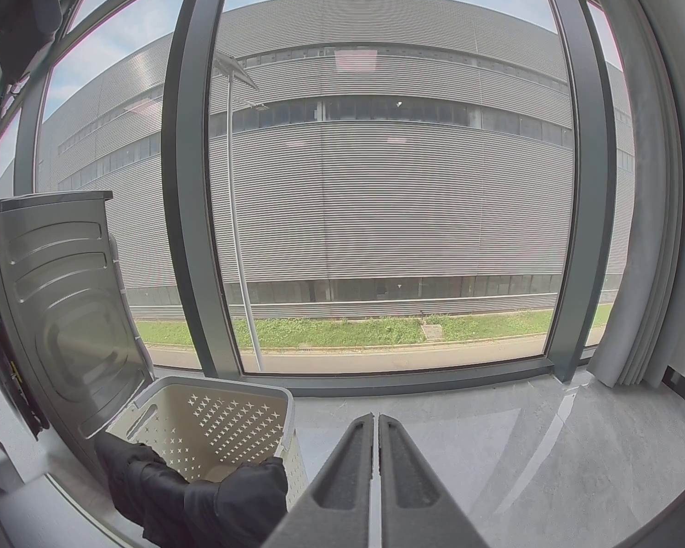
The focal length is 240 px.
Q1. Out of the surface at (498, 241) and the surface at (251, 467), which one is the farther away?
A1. surface at (498, 241)

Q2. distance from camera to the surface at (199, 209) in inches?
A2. 29.1

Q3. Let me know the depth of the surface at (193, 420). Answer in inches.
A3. 20.2

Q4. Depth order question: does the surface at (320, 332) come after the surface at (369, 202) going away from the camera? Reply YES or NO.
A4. YES

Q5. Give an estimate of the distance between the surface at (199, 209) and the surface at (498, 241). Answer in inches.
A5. 41.5

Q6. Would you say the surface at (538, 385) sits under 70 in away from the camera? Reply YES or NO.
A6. YES

